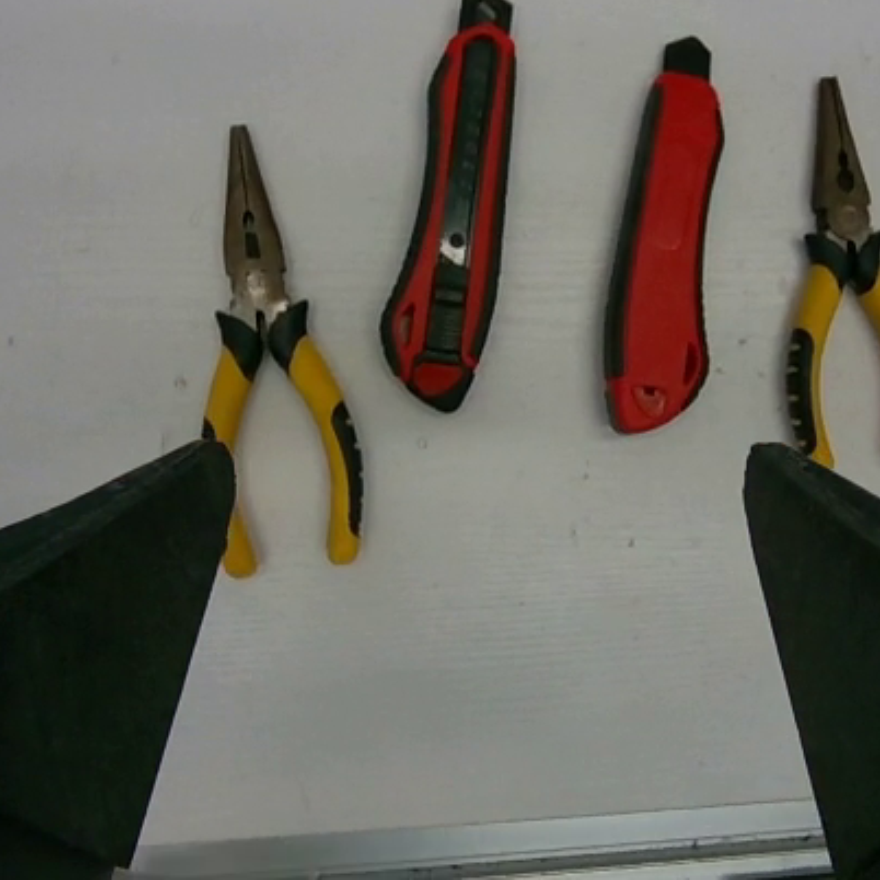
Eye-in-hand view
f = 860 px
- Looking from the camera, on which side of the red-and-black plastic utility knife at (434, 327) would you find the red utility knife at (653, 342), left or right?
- Right
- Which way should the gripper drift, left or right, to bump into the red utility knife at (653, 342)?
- Right
